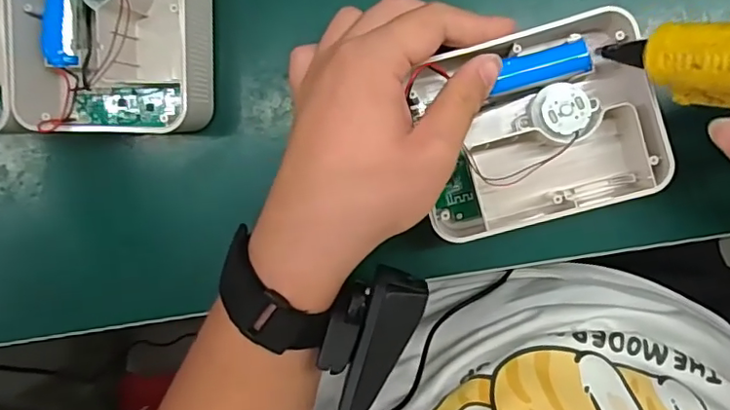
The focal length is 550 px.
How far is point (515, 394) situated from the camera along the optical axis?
329mm

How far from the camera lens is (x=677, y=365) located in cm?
35.1

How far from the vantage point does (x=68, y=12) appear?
0.32 m

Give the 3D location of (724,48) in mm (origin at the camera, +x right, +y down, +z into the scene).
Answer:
(149, -65, 214)

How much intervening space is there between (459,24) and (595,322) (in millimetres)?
229

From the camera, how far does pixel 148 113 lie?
1.081ft

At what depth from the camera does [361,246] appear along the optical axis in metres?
0.25

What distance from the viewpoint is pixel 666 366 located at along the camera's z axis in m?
0.35

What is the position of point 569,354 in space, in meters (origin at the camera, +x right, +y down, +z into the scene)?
(0.130, 0.094, 0.347)

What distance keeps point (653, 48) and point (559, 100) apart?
0.05m

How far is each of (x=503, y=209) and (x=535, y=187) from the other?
23 millimetres

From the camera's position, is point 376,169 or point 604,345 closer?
point 376,169

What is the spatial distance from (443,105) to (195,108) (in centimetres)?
13.9

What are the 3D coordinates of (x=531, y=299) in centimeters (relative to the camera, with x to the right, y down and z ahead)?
(11.9, 6.7, 38.9)

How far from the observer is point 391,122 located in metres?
0.25

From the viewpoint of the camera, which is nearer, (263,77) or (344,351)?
(344,351)

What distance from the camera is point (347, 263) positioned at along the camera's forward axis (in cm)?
25.5

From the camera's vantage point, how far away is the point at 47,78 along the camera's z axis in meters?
0.32

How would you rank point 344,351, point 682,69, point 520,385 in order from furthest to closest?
1. point 520,385
2. point 344,351
3. point 682,69

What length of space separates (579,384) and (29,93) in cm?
35.8

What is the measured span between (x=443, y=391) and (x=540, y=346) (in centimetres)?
6.8

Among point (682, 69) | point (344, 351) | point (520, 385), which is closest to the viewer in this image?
point (682, 69)

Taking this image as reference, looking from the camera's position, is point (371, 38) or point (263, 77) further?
point (263, 77)
